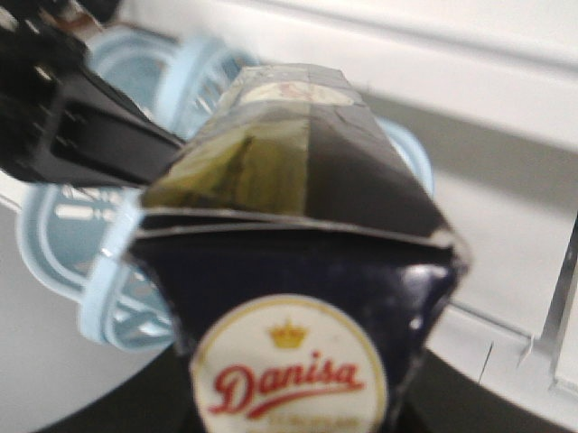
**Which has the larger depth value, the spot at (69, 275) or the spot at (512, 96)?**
the spot at (69, 275)

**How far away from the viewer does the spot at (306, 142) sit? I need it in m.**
0.083 m

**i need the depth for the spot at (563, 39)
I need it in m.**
0.183 m

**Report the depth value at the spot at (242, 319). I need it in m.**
0.061 m

